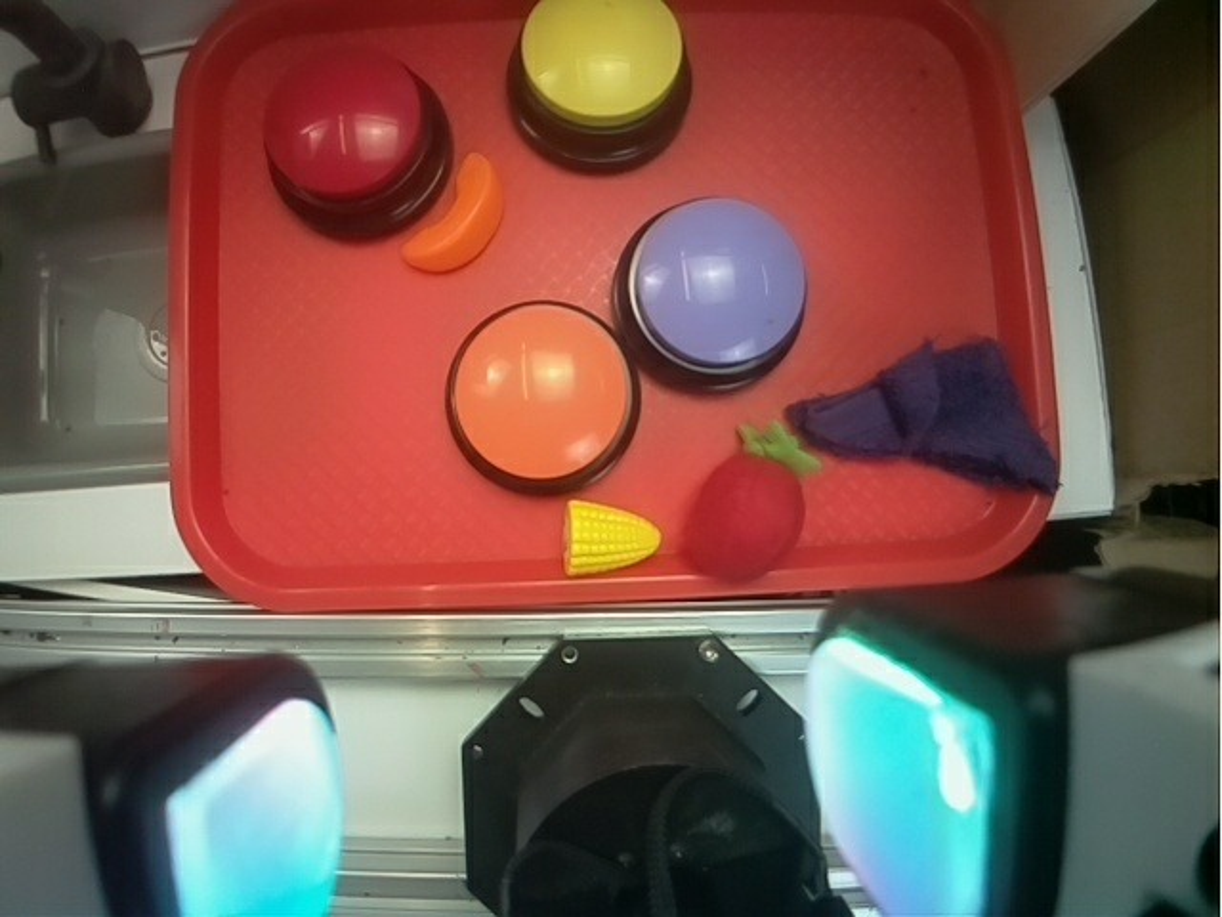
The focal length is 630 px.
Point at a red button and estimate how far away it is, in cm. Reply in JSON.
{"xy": [346, 123], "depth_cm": 26.0}
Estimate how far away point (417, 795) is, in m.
0.280
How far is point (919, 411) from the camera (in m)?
0.266
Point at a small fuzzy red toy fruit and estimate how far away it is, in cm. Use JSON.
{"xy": [745, 511], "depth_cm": 25.7}
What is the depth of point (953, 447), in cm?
27.6
